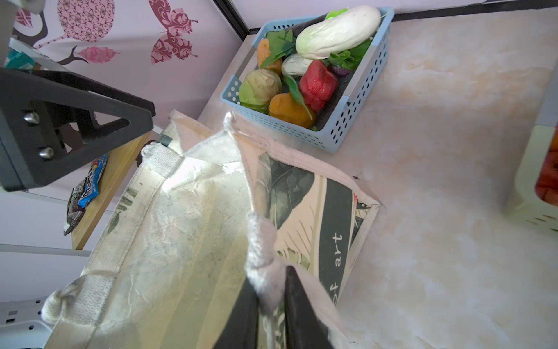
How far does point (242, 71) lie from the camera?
461 millimetres

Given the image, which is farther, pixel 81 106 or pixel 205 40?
pixel 205 40

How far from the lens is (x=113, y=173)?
42.7 centimetres

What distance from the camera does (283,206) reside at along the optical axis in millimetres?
139

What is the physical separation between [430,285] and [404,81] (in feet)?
0.906

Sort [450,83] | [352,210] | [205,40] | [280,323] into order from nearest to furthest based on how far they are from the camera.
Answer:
[280,323], [352,210], [450,83], [205,40]

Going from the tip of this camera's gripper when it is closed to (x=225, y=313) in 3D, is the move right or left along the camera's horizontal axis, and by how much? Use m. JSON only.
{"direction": "left", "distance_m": 0.043}

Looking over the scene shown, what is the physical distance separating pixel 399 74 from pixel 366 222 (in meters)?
0.239

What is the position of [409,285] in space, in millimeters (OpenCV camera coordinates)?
(162, 131, 228)

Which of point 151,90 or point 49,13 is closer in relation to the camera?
point 49,13

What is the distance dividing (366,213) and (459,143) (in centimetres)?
14.2

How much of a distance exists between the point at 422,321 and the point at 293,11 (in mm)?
655

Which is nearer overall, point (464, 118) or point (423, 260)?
point (423, 260)

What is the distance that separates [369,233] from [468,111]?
0.200m

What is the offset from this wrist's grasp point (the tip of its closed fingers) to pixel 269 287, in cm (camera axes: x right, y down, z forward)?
(0.0, -0.7, -1.9)

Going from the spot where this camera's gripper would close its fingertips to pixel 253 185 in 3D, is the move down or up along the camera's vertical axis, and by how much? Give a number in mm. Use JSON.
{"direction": "up", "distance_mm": 41}

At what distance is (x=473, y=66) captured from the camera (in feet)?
0.895

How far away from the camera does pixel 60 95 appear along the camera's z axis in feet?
0.403

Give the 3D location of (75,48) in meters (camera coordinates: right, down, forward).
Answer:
(-0.465, -0.262, 0.462)

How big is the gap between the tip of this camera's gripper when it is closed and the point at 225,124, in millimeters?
75

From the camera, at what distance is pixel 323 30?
0.302 m

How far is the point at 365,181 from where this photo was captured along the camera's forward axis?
0.297 metres

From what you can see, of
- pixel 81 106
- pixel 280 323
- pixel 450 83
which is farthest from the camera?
pixel 450 83

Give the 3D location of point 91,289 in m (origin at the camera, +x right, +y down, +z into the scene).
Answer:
(-0.173, 0.112, 0.189)

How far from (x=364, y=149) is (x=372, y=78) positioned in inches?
4.50

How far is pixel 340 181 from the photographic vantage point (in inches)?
7.70

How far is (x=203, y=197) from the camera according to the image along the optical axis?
10.20 inches
